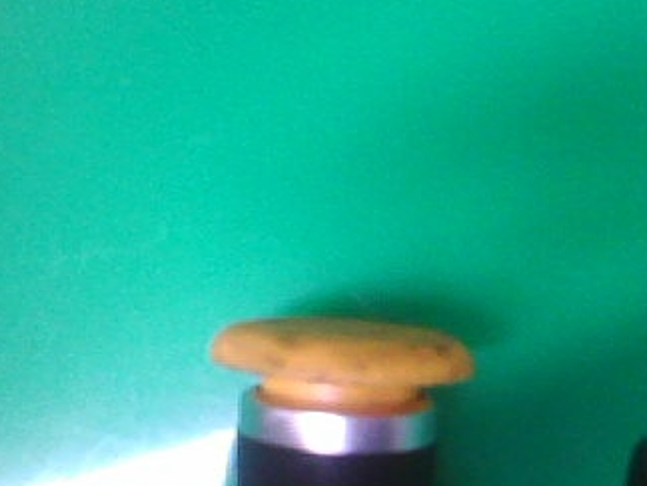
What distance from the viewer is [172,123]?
0.519 ft

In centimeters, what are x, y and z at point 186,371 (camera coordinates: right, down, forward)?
(-2.1, 2.0, 15.2)

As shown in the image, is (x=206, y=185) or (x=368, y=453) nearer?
(x=368, y=453)

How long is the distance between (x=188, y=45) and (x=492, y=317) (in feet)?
0.210

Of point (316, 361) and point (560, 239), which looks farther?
point (560, 239)

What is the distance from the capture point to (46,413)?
0.155m

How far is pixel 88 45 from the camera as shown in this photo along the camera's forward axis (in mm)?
161

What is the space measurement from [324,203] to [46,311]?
0.047 metres

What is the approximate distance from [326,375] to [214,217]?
45 mm

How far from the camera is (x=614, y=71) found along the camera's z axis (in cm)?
15.0

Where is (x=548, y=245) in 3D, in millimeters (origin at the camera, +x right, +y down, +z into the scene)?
(34, 0, 147)

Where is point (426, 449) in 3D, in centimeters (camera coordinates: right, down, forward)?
(1.3, 2.7, 12.5)

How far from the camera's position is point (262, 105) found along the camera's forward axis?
15.6 cm

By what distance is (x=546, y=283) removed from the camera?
0.479ft

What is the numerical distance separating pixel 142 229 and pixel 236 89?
0.027 m

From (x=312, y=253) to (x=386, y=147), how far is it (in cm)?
2.0

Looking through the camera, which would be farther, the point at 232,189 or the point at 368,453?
the point at 232,189

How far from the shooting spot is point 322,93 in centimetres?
15.5

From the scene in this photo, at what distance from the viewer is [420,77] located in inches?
6.01

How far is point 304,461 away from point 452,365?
22mm

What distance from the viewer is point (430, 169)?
150 mm
